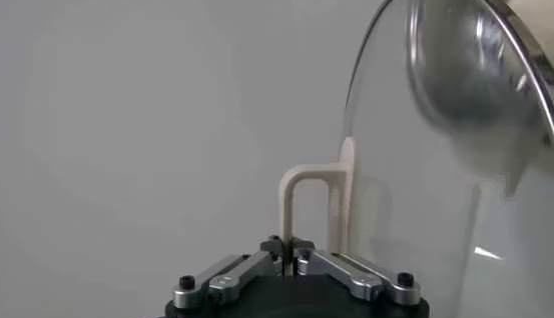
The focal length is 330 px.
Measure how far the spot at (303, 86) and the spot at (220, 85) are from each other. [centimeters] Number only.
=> 13.8
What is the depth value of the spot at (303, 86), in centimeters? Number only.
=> 55.4
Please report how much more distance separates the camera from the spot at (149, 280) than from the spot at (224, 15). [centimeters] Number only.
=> 9.7
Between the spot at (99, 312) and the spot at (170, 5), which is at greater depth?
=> spot at (99, 312)
